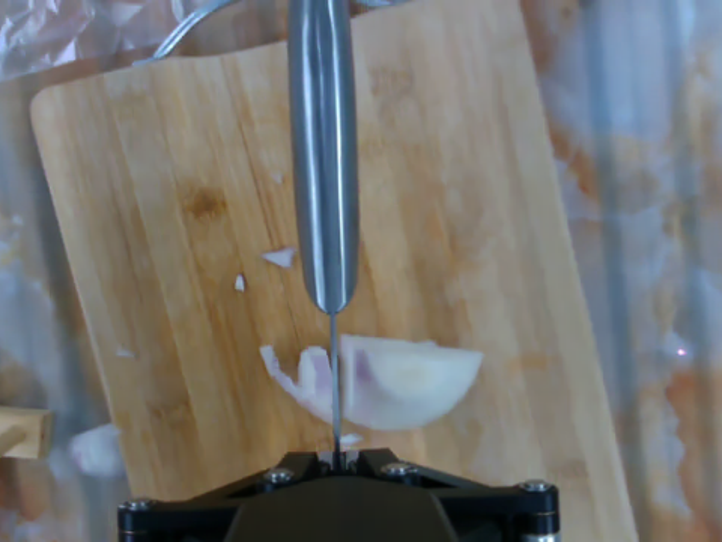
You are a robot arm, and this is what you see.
I'd like the distance from the camera to the onion at pixel (406, 381). Measure in centimeters.
Answer: roughly 31.7 centimetres
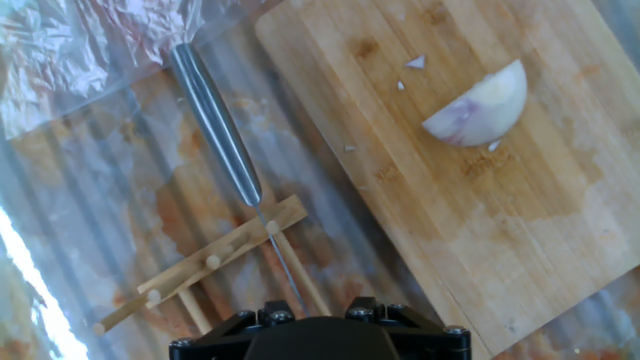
I'd like the distance from the camera to the bamboo cutting board at pixel (520, 240). Measure in centimeters.
Answer: roughly 36.8 centimetres
